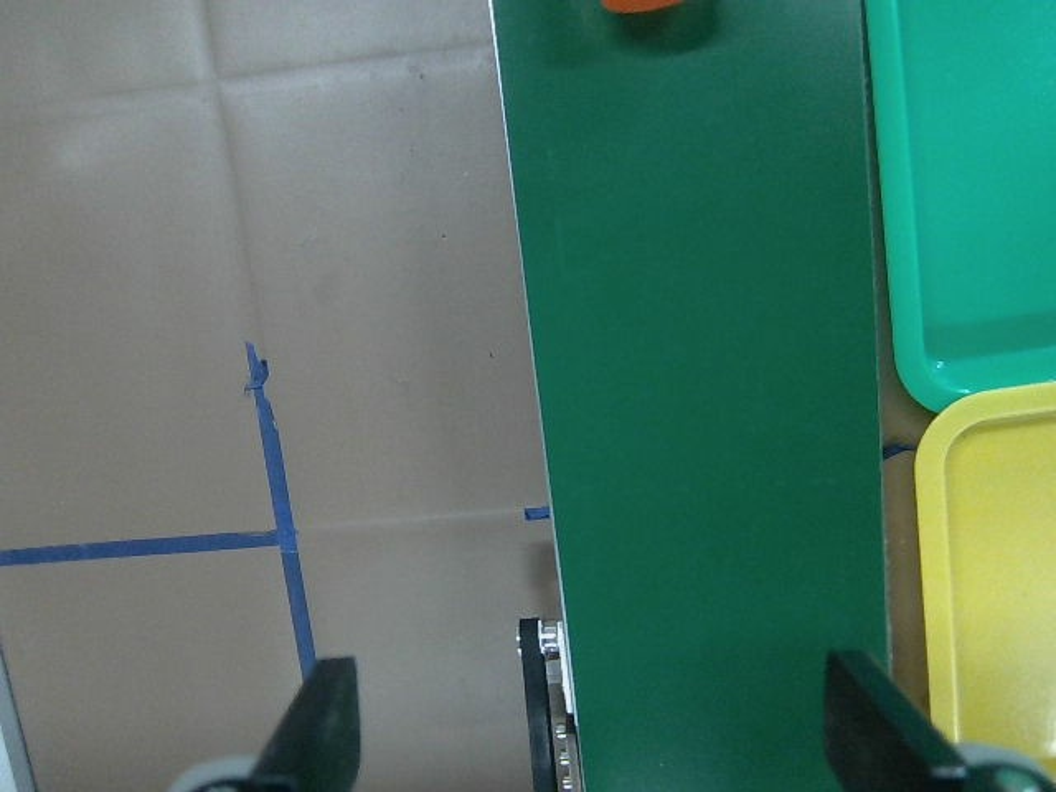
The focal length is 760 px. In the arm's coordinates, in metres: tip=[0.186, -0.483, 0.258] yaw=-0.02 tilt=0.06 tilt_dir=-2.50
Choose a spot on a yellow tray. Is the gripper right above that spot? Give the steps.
Yellow tray: pixel (987, 452)
Spot straight below the gripper: (580, 471)
Error right in the picture ≈ 0.214 m
Error up in the picture ≈ -0.008 m (measured in the arm's xy plane; from this camera angle, the point appears above the landing spot)
Picture right, in the arm's axes = (cos(yaw), sin(yaw)) = (cos(-0.02), sin(-0.02)) = (1.000, -0.020)
Picture up, in the arm's axes = (-sin(yaw), cos(yaw)) = (0.020, 1.000)
Move = error right × picture right + error up × picture up = 0.214 × (1.000, -0.020) + (-0.008) × (0.020, 1.000) = (0.214, -0.012) m
Target = tip + move = (0.186, -0.483) + (0.214, -0.012) = (0.400, -0.495) m
Distance to move = √(0.214² + (-0.012)²) = 0.214 m
Lined up (within 0.02 m)? 0.214 ≥ 0.02, so no
